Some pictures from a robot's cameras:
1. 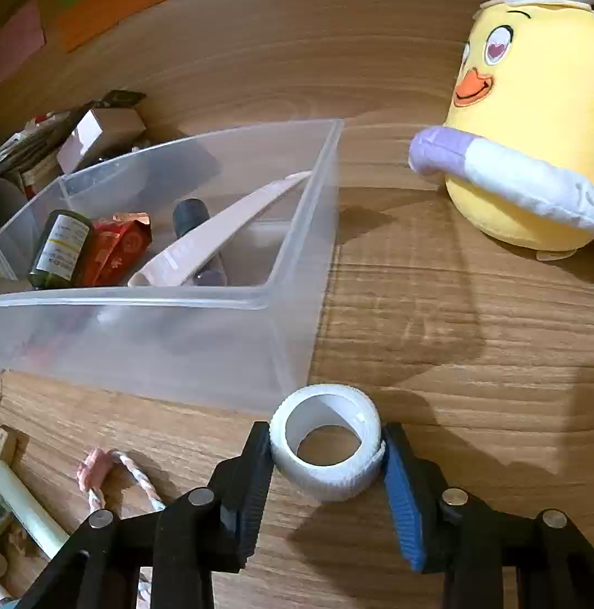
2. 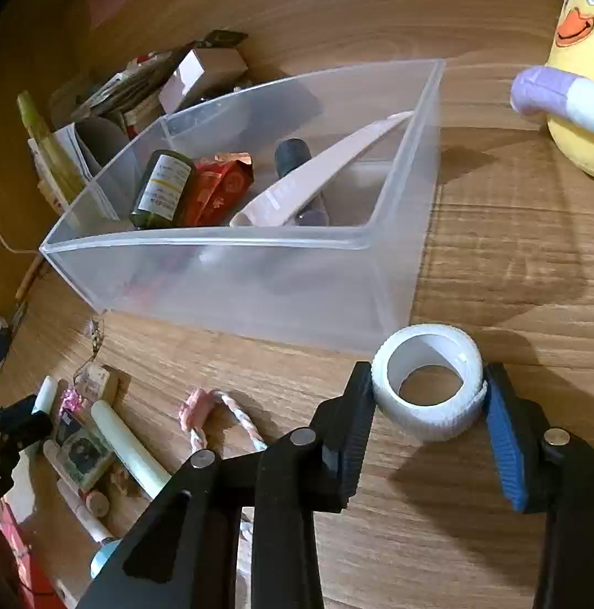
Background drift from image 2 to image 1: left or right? left
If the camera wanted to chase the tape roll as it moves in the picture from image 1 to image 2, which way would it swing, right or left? right
